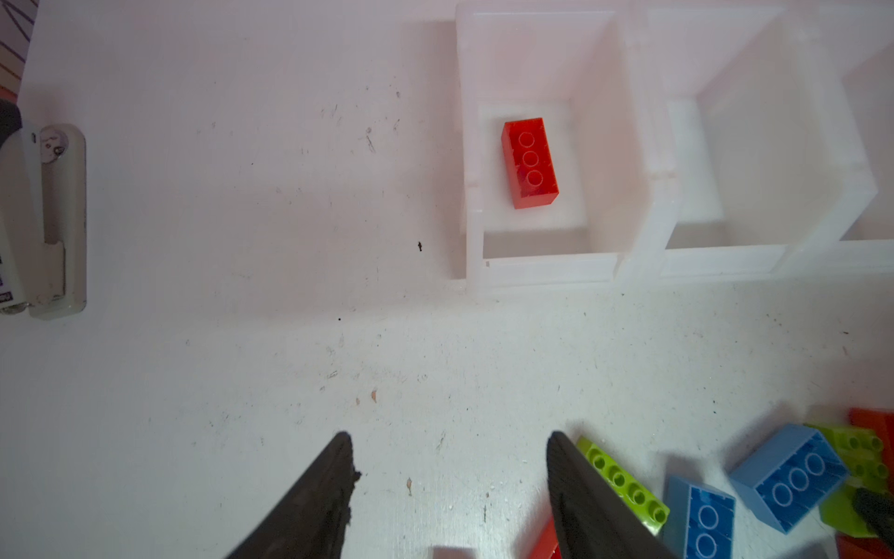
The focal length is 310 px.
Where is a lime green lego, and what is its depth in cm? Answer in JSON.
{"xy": [644, 503], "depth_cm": 20.6}
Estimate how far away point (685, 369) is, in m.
0.247
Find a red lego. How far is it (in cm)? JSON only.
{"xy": [526, 148], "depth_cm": 25.4}
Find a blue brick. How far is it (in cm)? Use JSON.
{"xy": [793, 470], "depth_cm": 21.4}
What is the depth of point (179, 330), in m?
0.242
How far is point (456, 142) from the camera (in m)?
0.280
